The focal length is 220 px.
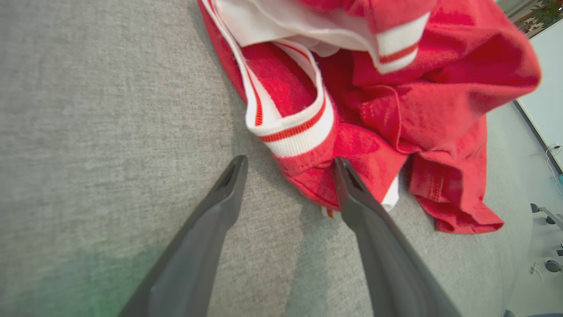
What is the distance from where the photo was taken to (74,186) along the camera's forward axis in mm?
66

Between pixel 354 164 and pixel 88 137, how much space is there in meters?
0.105

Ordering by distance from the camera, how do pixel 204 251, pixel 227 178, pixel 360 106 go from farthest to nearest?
pixel 360 106
pixel 227 178
pixel 204 251

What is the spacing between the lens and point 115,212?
6.9 cm

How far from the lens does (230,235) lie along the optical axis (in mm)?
84

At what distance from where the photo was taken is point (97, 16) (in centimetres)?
9.1

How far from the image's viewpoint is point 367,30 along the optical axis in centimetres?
7.9

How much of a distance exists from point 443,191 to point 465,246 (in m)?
0.085

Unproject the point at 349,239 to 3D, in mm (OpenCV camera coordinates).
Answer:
(36, 46, 112)

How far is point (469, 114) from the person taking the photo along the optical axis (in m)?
0.098

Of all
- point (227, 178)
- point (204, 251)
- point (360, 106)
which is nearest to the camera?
point (204, 251)

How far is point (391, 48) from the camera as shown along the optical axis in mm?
77

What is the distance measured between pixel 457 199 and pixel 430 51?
98mm

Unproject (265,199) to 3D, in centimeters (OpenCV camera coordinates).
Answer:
(-0.7, 2.1, 9.6)

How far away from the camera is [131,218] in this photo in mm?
70

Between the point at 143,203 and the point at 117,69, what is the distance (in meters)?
0.057

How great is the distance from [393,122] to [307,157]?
0.045 meters

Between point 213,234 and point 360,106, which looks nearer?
point 213,234

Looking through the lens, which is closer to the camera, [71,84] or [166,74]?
[71,84]

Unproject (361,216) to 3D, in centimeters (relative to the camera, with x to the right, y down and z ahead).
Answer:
(2.8, 2.3, 7.6)

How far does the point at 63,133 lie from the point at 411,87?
5.41 inches

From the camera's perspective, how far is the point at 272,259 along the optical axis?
0.291ft
